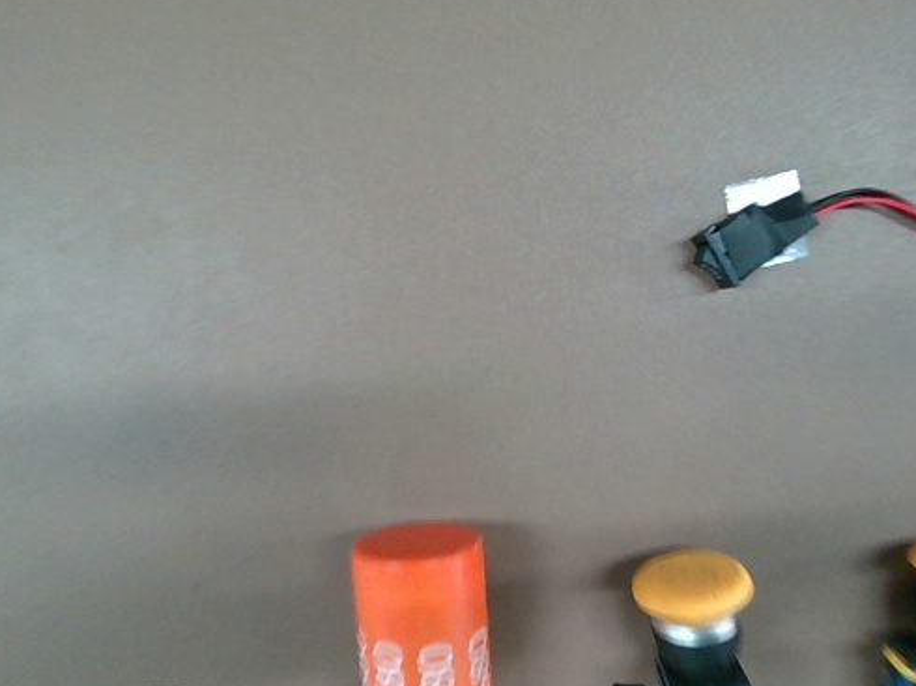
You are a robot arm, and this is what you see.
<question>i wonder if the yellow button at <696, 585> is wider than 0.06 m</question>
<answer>No.</answer>
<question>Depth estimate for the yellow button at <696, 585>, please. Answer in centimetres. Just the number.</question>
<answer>24.3</answer>
